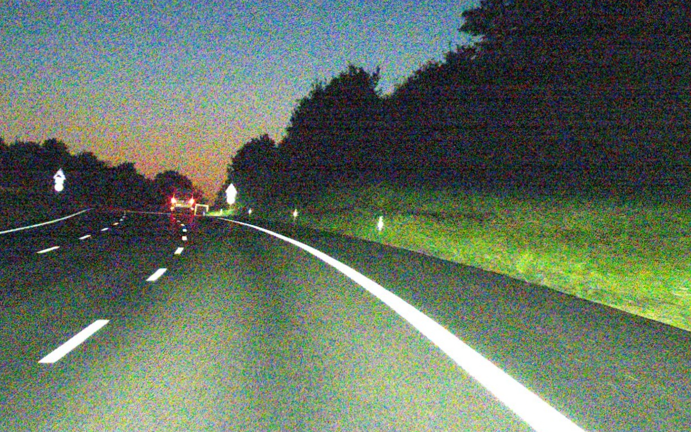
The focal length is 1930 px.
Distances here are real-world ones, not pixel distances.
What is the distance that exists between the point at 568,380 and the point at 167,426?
458 cm

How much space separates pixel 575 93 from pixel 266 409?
156 feet

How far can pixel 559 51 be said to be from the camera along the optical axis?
245 feet

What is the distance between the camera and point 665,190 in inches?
1616

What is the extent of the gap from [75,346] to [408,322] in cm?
567

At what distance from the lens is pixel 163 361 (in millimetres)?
17994

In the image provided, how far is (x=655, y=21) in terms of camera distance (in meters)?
52.3

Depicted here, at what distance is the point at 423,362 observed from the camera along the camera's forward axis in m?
18.0

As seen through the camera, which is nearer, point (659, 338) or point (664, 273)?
point (659, 338)

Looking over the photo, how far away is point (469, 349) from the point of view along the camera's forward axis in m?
19.5

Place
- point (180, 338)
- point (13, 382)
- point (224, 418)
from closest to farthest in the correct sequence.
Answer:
point (224, 418), point (13, 382), point (180, 338)

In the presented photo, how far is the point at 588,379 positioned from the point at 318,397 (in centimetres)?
256

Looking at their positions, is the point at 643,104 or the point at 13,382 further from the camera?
the point at 643,104

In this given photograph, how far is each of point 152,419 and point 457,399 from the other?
259 centimetres

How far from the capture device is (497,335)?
21.5 m

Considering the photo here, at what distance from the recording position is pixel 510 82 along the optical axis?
241 ft

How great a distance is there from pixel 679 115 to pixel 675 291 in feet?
60.2

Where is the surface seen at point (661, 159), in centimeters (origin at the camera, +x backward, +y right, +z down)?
(-4174, 681, -122)

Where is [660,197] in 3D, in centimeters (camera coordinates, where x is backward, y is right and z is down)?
(-4180, 680, -40)

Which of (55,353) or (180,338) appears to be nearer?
(55,353)

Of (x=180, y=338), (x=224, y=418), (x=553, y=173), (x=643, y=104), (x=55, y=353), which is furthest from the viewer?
(x=553, y=173)

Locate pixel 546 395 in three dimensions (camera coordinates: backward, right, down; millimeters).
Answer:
(-14883, 1551, 1368)

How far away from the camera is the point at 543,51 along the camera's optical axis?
74822mm
